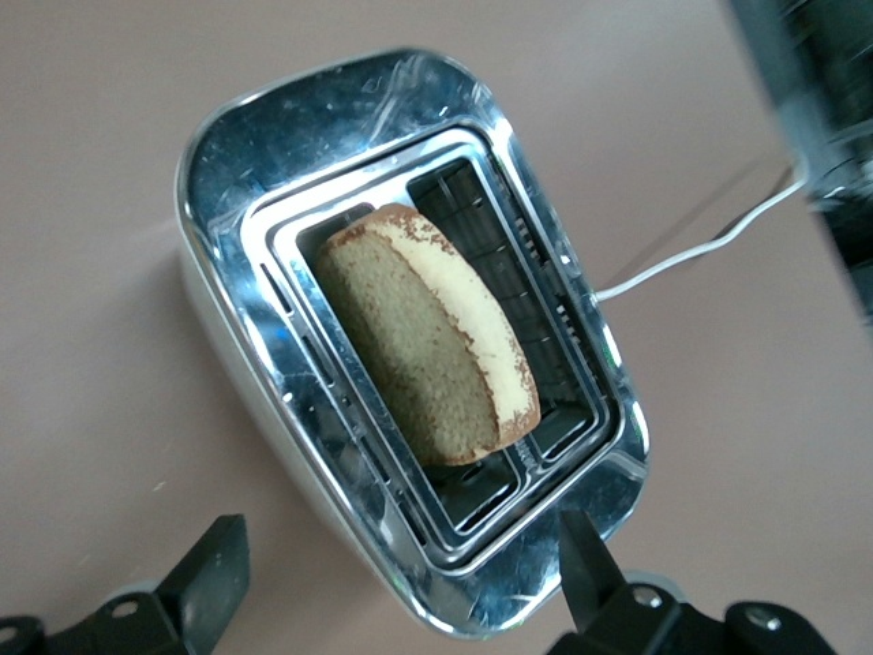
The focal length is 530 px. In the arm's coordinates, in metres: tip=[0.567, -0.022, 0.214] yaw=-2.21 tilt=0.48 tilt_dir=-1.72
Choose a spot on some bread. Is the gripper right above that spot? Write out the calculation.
Bread: at (424, 340)
Where the gripper would land: (362, 495)
Offset right in the image ≈ 0.014 m
Offset up in the image ≈ 0.059 m
Image right, in the arm's axes = (cos(yaw), sin(yaw)) = (cos(-2.21), sin(-2.21)) = (-0.597, -0.803)
Image up, in the arm's axes = (-sin(yaw), cos(yaw)) = (0.803, -0.597)
Move = offset right × image right + offset up × image up = 0.014 × (-0.597, -0.803) + 0.059 × (0.803, -0.597) = (0.039, -0.046) m
New position = tip + move = (0.567, -0.022) + (0.039, -0.046) = (0.606, -0.068) m
Length of the move = √(0.039² + (-0.046)²) = 0.060 m
Lined up (within 0.02 m)? 0.060 ≥ 0.02, so no
